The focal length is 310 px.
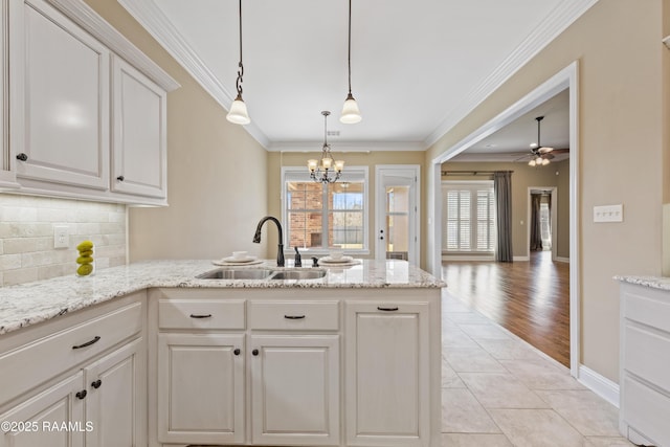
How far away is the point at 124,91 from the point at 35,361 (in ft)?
4.52

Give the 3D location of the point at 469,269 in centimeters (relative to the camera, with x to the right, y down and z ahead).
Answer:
(330, 113, 763)

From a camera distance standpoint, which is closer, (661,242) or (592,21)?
(661,242)

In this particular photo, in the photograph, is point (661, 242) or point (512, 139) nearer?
point (661, 242)

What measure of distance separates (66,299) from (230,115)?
4.21 ft

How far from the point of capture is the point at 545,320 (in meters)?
3.70

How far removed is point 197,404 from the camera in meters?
1.58

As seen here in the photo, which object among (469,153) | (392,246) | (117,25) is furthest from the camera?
(469,153)

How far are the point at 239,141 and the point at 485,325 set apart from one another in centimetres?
397

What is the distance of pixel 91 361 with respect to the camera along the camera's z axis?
1.24 metres

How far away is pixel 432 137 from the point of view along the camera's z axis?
5.70 metres

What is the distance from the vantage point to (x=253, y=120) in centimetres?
489

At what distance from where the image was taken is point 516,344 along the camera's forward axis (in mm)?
3037

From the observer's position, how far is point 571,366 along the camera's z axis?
243cm

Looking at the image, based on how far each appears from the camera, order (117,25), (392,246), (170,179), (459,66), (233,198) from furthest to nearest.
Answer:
(392,246)
(233,198)
(459,66)
(170,179)
(117,25)

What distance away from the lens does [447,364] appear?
2658mm

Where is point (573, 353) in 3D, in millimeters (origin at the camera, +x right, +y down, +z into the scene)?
(1820, 992, 2377)

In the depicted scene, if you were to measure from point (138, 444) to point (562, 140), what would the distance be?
27.5 ft

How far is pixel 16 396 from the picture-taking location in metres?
0.95

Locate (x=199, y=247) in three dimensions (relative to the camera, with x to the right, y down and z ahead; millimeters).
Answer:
(-1352, 240, 3102)

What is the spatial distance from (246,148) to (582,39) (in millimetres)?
4039

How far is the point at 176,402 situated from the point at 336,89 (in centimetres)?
341

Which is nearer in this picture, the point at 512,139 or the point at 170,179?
the point at 170,179
